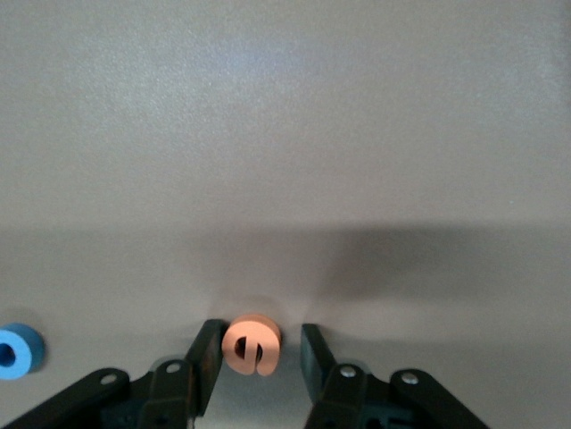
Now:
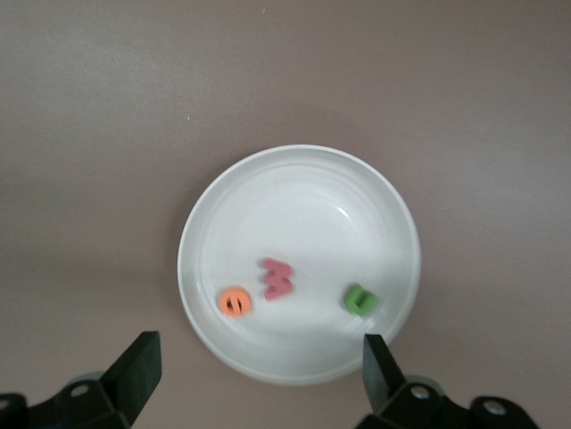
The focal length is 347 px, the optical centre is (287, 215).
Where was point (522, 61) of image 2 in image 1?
out of view
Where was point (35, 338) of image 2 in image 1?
[347, 294]
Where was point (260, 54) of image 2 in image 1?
out of view
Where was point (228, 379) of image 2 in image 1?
out of view
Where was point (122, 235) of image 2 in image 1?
[487, 36]
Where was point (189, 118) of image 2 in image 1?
out of view
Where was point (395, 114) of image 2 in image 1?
out of view
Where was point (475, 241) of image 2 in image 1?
out of view
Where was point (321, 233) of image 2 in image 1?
out of view
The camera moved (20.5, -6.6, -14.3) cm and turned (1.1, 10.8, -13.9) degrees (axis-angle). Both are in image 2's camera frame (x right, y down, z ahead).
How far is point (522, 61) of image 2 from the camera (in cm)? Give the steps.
In image 1: out of view, so can't triangulate
Depth ~ 30.5 cm
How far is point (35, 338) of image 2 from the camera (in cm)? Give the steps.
In image 1: (347, 294)
Lens distortion: small
With the camera's turn undone = (347, 294) rotated by (-1.1, -10.8, 13.9) degrees = (260, 304)
Disparity in x = 260 - 35 = 225 px
Pixels from centre = 260 - 287 = -27 px
Depth = (focal length * move right - pixels from centre * move ahead) / disparity = (347 * 20.5 - (-27) * (-14.3)) / 225 = (7113.5 - 386.1) / 225 = 6727.4 / 225 = 29.9 cm
